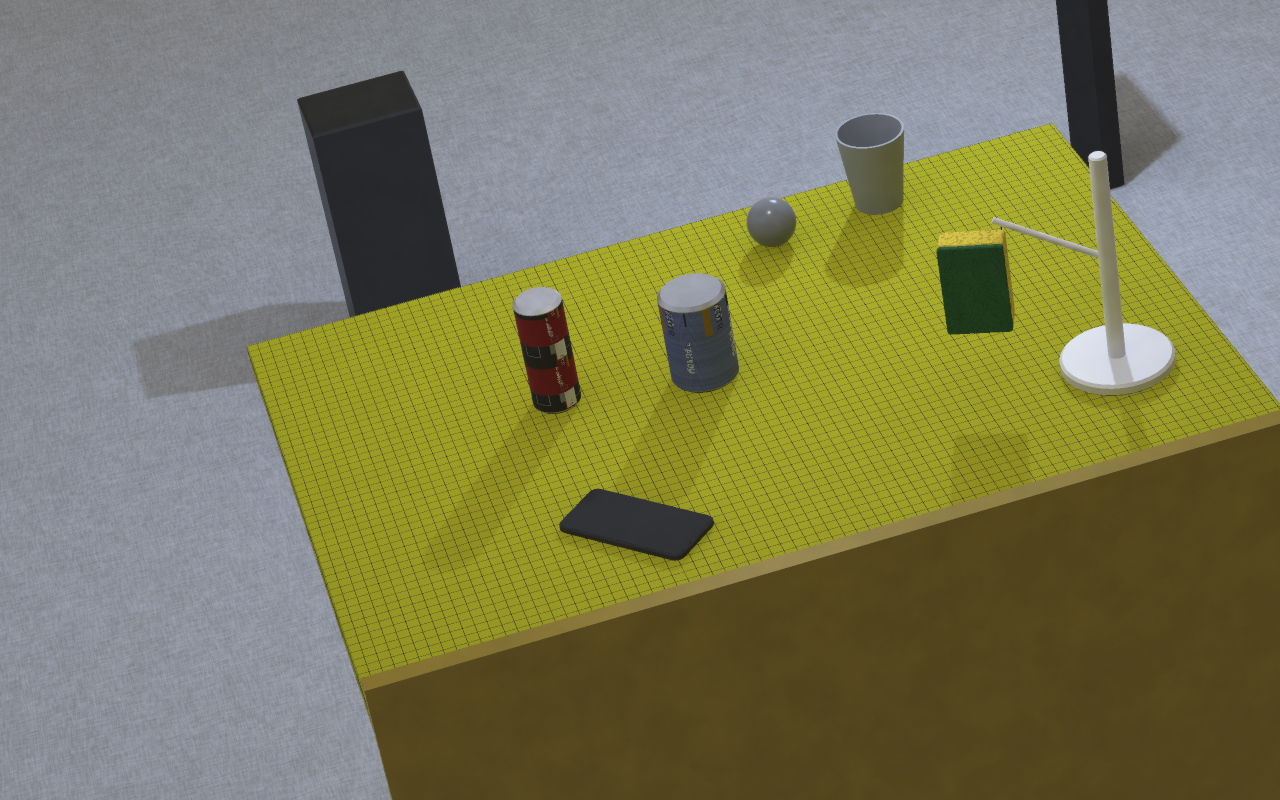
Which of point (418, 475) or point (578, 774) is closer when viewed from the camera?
point (578, 774)

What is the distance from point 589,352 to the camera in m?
3.846

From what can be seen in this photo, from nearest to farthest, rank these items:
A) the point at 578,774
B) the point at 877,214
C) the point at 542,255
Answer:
1. the point at 578,774
2. the point at 877,214
3. the point at 542,255

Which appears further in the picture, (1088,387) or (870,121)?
(870,121)

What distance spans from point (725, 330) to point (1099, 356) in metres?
0.396

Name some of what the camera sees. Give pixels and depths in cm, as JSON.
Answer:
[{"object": "cup", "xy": [873, 161], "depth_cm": 394.0}]

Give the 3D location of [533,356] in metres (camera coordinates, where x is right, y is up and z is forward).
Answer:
(-0.113, 0.046, 3.713)

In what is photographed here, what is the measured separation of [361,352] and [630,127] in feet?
6.395

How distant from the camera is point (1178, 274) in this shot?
16.975ft

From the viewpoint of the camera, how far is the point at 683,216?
553.9 cm

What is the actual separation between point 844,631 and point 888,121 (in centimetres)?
99.0

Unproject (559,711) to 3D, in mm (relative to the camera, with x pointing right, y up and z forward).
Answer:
(-72, -278, 3115)

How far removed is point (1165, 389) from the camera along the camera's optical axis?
11.854 ft

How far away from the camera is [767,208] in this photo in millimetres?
3935

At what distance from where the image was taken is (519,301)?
12.139 feet

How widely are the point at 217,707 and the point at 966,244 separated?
1.524 meters

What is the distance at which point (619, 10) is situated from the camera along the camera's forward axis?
6.160 meters

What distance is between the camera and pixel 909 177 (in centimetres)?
404.8
